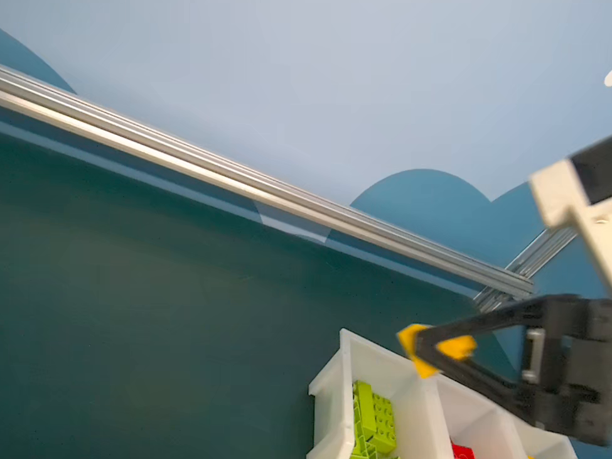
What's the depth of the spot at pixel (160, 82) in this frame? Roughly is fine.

55 cm

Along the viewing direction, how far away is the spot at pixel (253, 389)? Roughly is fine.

43 cm

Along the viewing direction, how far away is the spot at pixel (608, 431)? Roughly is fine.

19 cm

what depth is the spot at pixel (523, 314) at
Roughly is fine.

23 cm

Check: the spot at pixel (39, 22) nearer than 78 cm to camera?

yes

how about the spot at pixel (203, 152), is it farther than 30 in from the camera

no

